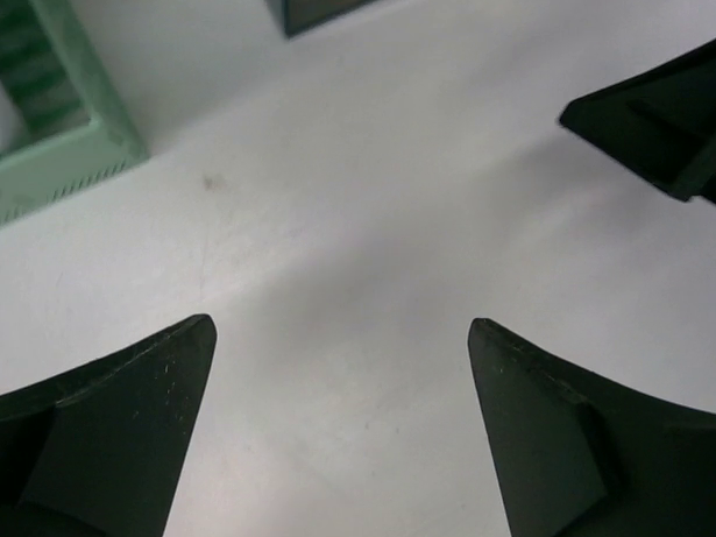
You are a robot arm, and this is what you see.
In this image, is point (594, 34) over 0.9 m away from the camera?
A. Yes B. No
B

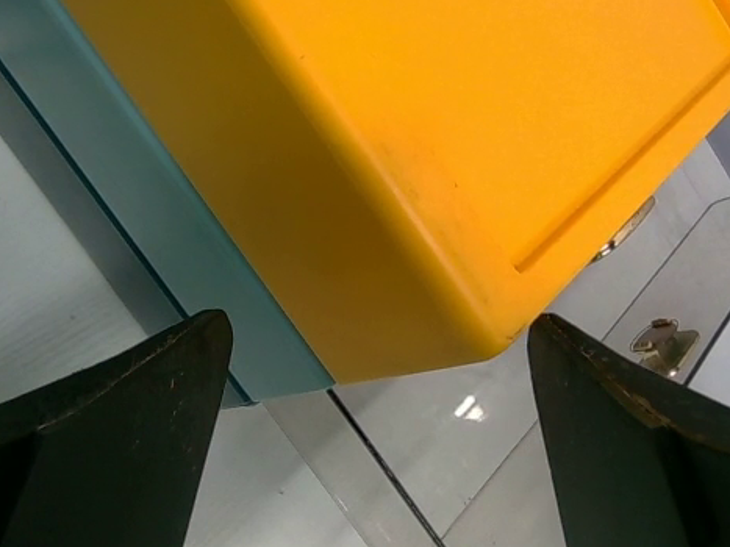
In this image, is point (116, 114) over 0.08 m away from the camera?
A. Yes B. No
A

